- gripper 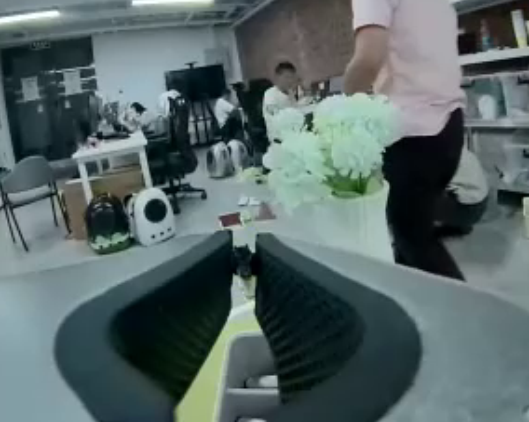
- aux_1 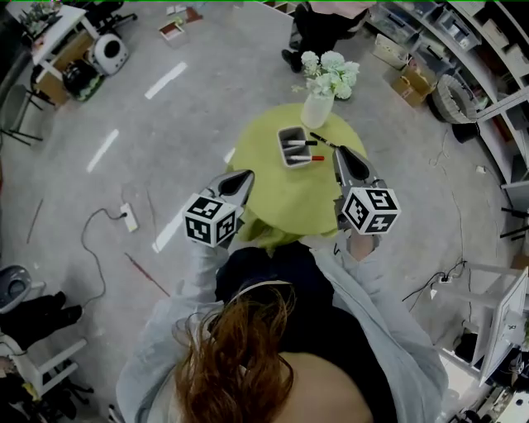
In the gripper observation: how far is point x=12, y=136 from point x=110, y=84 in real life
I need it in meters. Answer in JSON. {"answer_m": 2.10}
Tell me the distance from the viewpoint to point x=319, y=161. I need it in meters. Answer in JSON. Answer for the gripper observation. {"answer_m": 0.25}
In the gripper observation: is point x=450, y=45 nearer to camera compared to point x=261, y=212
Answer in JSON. {"answer": true}
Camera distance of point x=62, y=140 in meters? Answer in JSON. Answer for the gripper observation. {"answer_m": 4.21}
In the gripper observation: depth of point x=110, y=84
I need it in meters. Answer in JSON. {"answer_m": 4.00}
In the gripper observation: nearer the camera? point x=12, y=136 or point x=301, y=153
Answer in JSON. {"answer": "point x=301, y=153"}
